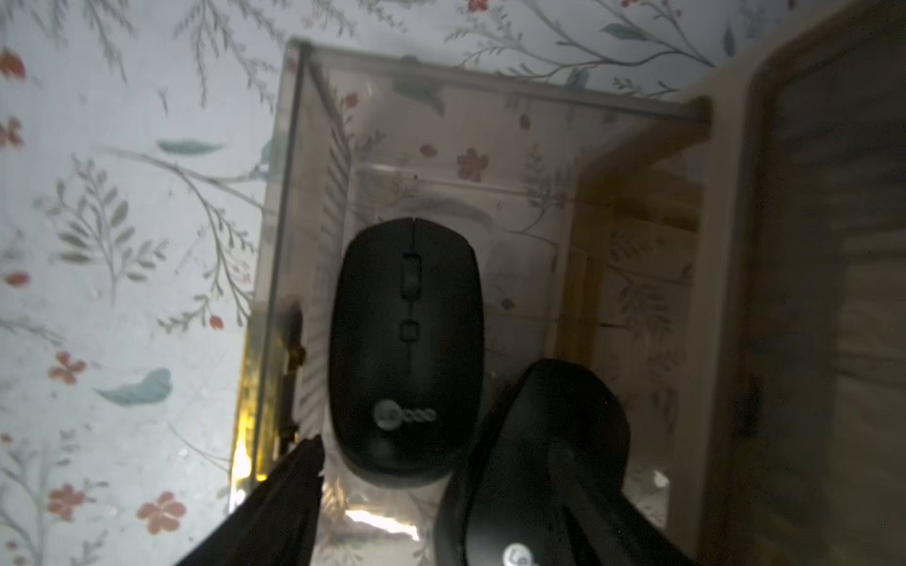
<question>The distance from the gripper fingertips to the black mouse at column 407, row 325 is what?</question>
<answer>The black mouse at column 407, row 325 is 4.2 centimetres away.</answer>
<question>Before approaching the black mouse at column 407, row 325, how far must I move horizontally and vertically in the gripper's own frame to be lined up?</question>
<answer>Go 1.3 centimetres left and 2.2 centimetres up.</answer>
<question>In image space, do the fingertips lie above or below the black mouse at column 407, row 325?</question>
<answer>In the picture, the fingertips are below the black mouse at column 407, row 325.</answer>
